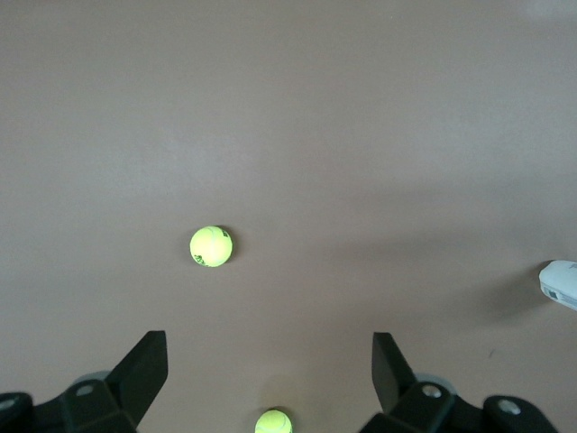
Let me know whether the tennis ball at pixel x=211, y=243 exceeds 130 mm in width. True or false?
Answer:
false
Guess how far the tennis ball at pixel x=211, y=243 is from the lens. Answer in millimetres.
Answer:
562
